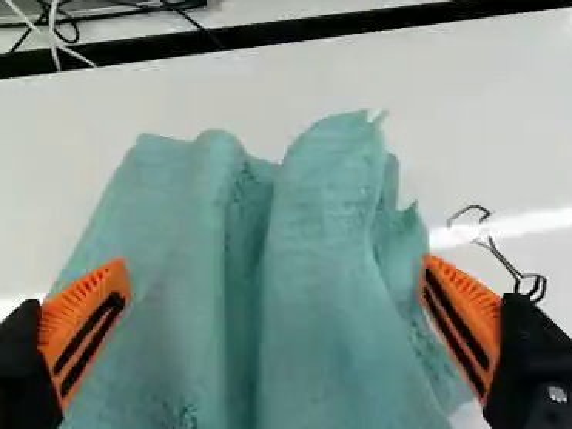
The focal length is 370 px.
the depth at the point at (463, 281), in centimeters? Answer in a sentence.
Answer: The range from the camera to the point at (463, 281) is 15.4 cm.
Is the point at (434, 91) nearer the camera than the point at (168, 344), or is it the reverse? Answer in a sentence.
Answer: Weighing the point at (434, 91) against the point at (168, 344) for camera distance, the nearer is the point at (168, 344).
Checking: how far is the point at (481, 372) from my camera right now, in centimeters? Answer in a sentence.
Answer: The distance from the camera to the point at (481, 372) is 13.4 cm.
